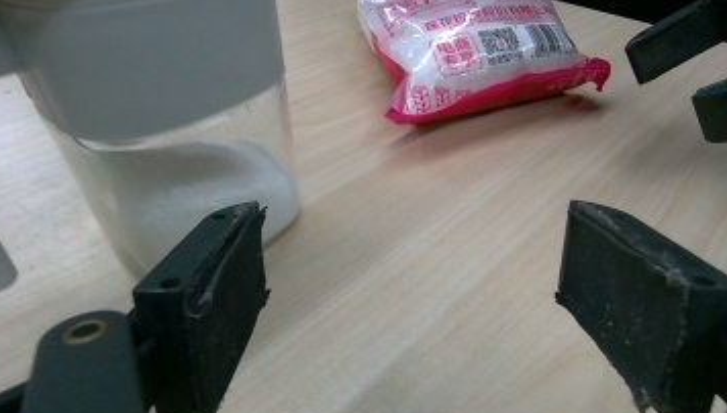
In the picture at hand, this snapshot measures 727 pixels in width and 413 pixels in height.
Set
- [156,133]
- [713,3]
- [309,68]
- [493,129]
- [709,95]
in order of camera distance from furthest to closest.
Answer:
[309,68] → [493,129] → [713,3] → [709,95] → [156,133]

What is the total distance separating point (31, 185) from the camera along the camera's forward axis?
0.228 meters

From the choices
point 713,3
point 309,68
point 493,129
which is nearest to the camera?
point 713,3

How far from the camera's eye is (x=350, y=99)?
295 mm

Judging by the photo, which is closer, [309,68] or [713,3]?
[713,3]

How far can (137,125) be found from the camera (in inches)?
4.89

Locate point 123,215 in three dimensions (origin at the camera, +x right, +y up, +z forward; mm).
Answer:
(-81, -3, 152)

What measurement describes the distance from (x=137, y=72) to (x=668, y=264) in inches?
4.92

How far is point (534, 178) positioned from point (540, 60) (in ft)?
0.242

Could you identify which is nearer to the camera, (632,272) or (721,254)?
(632,272)

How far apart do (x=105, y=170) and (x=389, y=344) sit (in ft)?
0.353

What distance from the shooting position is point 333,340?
158 mm

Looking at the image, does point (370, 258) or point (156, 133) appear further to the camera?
point (370, 258)

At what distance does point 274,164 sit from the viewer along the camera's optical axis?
16.9 cm

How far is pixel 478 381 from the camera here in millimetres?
145

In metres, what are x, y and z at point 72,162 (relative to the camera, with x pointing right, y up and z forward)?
(-0.094, 0.014, 0.145)

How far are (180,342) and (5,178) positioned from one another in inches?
9.03

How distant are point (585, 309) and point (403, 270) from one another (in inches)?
3.91

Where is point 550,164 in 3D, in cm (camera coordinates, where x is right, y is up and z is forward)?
(10.2, 2.3, 23.7)

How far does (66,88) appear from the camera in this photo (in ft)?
0.379

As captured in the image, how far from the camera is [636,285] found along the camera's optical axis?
2.83 inches

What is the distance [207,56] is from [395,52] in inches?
6.13

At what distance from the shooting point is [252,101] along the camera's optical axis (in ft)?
0.473
